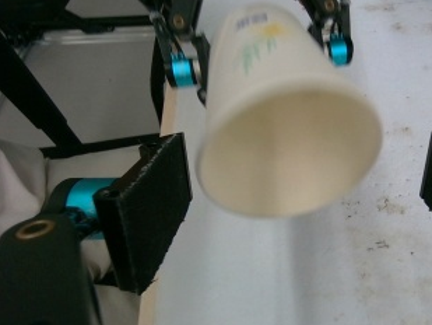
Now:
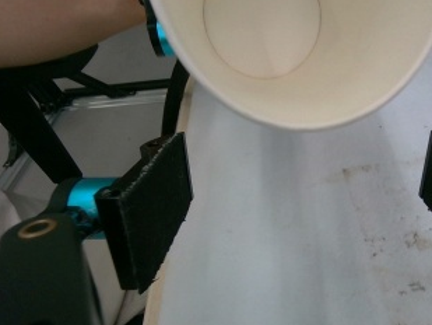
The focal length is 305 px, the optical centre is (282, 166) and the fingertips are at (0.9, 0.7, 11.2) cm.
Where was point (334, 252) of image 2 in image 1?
[314, 213]
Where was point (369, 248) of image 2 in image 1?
[345, 210]
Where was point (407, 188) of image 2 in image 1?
[384, 157]
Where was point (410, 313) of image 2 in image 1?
[374, 265]
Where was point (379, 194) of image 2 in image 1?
[358, 161]
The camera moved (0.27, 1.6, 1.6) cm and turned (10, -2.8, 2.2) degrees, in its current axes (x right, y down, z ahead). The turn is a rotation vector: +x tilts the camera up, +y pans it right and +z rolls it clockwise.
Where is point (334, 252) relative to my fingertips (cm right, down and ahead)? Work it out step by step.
Same point in image 1: (314, 213)
Lens distortion: small
Without the rotation = (314, 213) rotated by (-10, 2.8, -2.2) degrees = (334, 268)
Disparity in y = 268 - 252 = 16 px
Pixels from centre = 268 - 166 = 102 px
Depth = (focal length · move down - pixels from centre · move ahead) / disparity = (305 · 1.6 - 102 · 1.6) / 16 = (488 - 163.2) / 16 = 324.8 / 16 = 20.3 cm
Right of the camera = (x - centre x) · depth / focal length = (334 - 282) · 20.3 / 305 = 3.5 cm
Down from the camera = (y - centre y) · depth / focal length = (252 - 166) · 20.3 / 305 = 5.7 cm
Offset = (right, down, depth) - fingertips = (3.5, 5.7, 20.3) - (0.9, 0.7, 11.2) = (2.6, 5.0, 9.1) cm
Between the fingers? no
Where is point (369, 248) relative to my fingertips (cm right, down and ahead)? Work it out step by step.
Same point in image 1: (345, 210)
Lens distortion: small
Without the rotation = (345, 210) rotated by (-10, 2.8, -2.2) degrees = (367, 264)
Disparity in y = 264 - 248 = 16 px
Pixels from centre = 264 - 166 = 98 px
Depth = (focal length · move down - pixels from centre · move ahead) / disparity = (305 · 1.6 - 98 · 1.6) / 16 = (488 - 156.8) / 16 = 331.2 / 16 = 20.7 cm
Right of the camera = (x - centre x) · depth / focal length = (369 - 282) · 20.7 / 305 = 5.9 cm
Down from the camera = (y - centre y) · depth / focal length = (248 - 166) · 20.7 / 305 = 5.6 cm
Offset = (right, down, depth) - fingertips = (5.9, 5.6, 20.7) - (0.9, 0.7, 11.2) = (5.0, 4.9, 9.5) cm
Between the fingers? no
